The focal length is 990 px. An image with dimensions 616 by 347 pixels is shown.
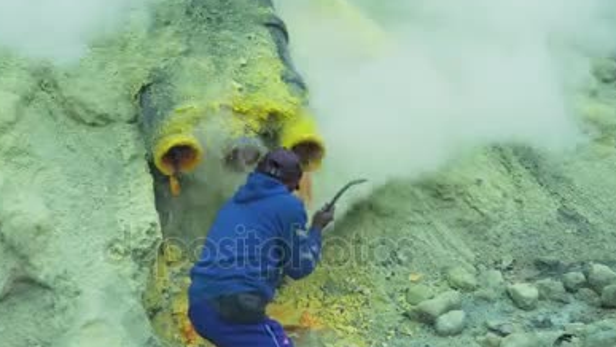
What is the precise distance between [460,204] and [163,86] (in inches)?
71.1

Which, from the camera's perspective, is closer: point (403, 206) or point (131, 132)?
point (131, 132)

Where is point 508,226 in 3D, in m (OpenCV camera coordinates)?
(1.07, 0.29, 5.38)

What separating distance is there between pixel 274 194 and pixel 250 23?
141 centimetres

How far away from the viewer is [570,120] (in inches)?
244

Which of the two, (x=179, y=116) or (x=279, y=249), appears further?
(x=179, y=116)

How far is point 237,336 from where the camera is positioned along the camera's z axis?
347 cm

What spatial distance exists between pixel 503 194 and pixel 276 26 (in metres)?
1.64

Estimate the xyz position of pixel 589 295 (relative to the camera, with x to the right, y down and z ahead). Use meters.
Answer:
(1.37, 0.59, 4.91)

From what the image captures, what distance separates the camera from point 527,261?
5260 mm

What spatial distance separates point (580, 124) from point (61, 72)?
10.9 feet

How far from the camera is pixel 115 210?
410cm

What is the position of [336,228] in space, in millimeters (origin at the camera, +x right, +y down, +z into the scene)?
(143, 277, 5010)

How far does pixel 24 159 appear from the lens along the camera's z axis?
4082 millimetres

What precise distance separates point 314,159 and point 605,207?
2.14 metres

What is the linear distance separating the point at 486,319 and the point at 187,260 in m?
1.44

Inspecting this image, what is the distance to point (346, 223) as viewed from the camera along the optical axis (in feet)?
16.5

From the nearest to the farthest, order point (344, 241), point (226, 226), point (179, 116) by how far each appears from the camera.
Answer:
point (226, 226) → point (179, 116) → point (344, 241)

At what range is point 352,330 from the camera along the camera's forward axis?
4573 millimetres

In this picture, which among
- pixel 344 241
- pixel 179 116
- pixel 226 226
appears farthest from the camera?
pixel 344 241

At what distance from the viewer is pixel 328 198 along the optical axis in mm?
4883

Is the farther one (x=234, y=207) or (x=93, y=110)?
(x=93, y=110)

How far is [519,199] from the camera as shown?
5544 mm
